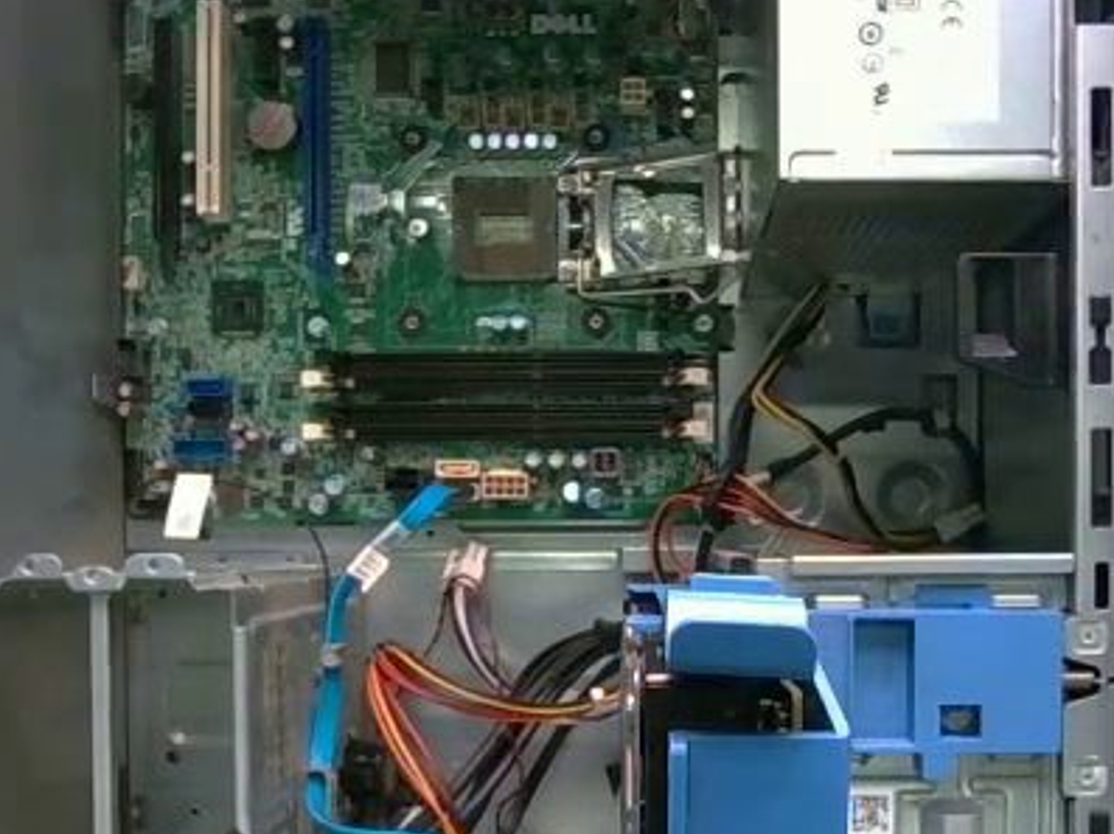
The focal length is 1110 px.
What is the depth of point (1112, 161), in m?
0.297
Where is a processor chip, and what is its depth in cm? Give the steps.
Location: (506, 220)
Edges: (453, 228), (554, 228)
Span in the image = 554 - 453 = 101 px
Physical span: about 4.1 cm
Distance = focal length * physical span / span in the image = 1110 * 4.1 / 101 = 45.1 cm
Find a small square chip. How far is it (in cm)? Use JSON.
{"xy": [237, 304], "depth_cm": 44.7}
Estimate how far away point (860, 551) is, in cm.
42.5
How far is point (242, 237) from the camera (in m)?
0.447
